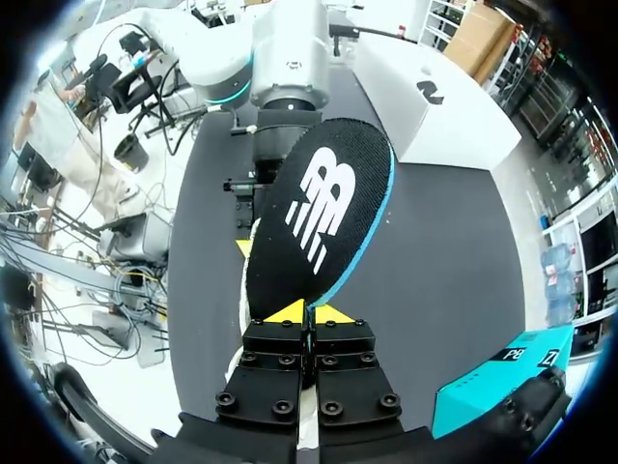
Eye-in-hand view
Input: Is the spot at (331,91) in front of the spot at (422,203), as seen from the camera?
Output: No
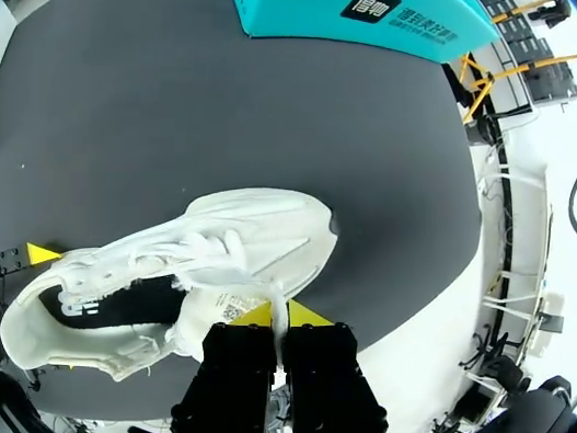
Input: Is the spot at (285,33) in front of the spot at (388,50), as seen from the camera?
Output: Yes
